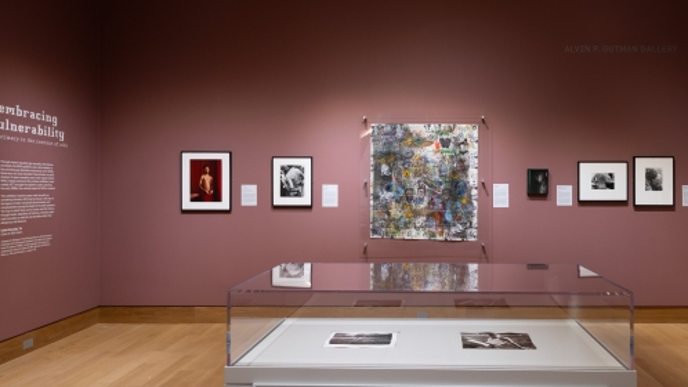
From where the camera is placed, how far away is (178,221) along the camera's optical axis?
6855mm

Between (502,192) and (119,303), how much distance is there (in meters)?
4.52

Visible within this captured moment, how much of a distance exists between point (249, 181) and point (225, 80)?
46.8 inches

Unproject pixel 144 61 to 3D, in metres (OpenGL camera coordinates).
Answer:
(-2.23, 1.52, -6.86)

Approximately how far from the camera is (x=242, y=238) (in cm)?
673

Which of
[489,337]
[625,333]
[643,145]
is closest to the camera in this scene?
[625,333]

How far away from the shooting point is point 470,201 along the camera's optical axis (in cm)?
625

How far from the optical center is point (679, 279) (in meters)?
5.99

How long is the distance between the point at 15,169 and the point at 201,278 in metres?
2.13

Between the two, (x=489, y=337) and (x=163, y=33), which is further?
(x=163, y=33)

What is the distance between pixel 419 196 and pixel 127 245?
3.37 m

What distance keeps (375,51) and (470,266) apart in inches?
161

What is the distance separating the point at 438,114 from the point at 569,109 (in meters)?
1.51

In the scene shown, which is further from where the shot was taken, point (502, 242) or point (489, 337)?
point (502, 242)

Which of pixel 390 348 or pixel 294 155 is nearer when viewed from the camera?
pixel 390 348

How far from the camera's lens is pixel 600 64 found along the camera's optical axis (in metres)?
6.12

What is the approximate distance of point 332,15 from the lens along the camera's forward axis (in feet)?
21.5

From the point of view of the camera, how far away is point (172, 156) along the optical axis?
6848mm

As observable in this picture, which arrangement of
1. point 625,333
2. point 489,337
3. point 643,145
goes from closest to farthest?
point 625,333 → point 489,337 → point 643,145

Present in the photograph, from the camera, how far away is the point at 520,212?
6226 mm

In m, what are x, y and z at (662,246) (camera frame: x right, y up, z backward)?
(3.61, -0.61, -6.01)

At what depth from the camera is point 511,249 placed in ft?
20.4

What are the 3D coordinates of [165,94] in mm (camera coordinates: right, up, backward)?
(-1999, 1137, -6843)
